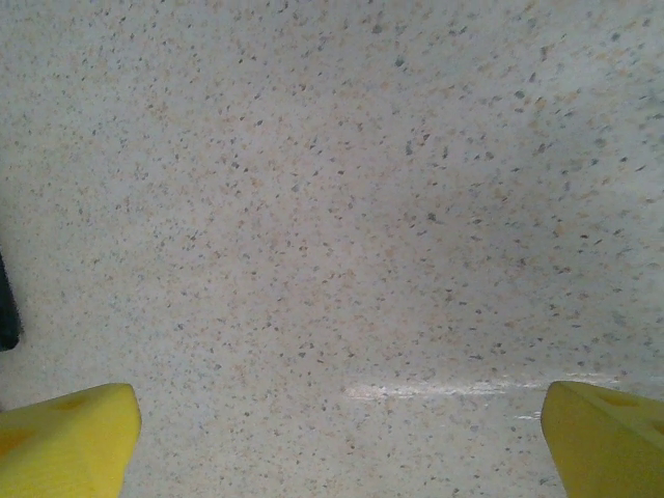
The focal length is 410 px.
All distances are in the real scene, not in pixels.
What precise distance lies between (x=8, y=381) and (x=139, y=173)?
0.331 m

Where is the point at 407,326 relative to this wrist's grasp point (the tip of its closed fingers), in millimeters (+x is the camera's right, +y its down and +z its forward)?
(35, 1, 106)

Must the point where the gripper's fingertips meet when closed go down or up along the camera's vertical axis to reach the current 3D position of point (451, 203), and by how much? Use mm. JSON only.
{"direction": "up", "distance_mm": 56}

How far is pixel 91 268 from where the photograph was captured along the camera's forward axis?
30.9 centimetres

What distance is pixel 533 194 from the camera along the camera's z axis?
0.161 meters

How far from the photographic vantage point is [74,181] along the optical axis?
0.961 feet

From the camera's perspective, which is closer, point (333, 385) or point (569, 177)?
point (569, 177)

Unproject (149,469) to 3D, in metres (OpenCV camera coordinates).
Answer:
(-0.155, 0.183, 0.340)

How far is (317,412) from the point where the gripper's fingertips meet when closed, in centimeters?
15.8

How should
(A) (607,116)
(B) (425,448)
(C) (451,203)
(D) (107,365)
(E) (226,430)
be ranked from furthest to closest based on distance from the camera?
(D) (107,365) → (E) (226,430) → (B) (425,448) → (C) (451,203) → (A) (607,116)

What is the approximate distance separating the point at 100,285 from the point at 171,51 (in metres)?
0.184

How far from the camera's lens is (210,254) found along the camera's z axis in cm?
24.8

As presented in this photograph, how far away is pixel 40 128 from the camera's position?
0.296 metres

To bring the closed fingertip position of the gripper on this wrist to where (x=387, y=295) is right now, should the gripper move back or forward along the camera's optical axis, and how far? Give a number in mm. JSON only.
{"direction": "forward", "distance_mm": 107}

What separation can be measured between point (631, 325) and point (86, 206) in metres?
0.332

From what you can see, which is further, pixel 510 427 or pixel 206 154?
pixel 206 154

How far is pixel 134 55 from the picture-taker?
0.782 feet

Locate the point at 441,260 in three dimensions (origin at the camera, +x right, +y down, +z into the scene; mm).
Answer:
(49, 4, 184)

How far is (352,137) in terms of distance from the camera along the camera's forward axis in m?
0.189

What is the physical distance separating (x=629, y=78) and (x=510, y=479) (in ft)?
0.587

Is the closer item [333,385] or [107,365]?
[333,385]

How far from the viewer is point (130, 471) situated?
1.166ft

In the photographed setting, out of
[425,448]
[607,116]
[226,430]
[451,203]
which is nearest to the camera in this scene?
[607,116]

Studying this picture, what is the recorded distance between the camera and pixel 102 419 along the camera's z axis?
3.20 inches

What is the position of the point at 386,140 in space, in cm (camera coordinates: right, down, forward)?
(2.4, -5.1, 18.2)

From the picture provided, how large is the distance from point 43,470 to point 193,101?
0.203m

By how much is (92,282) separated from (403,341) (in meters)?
0.248
